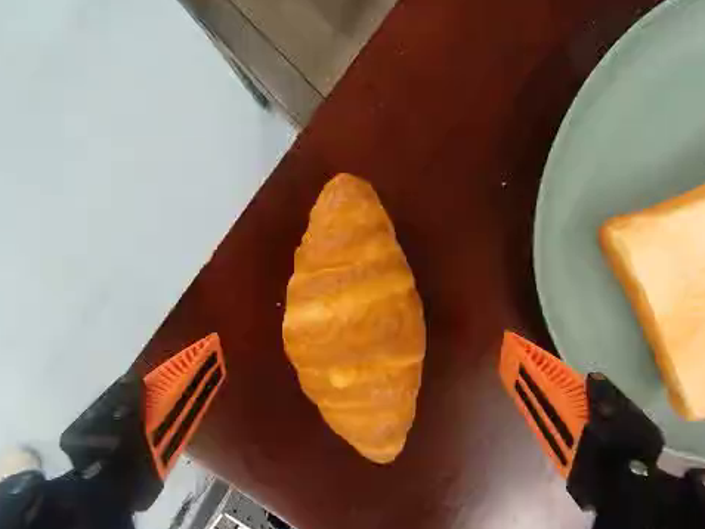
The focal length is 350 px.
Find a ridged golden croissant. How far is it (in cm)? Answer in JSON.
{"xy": [352, 328], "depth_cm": 15.1}
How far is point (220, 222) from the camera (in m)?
0.896
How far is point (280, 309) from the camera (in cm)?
19.5
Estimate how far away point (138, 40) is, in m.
0.841
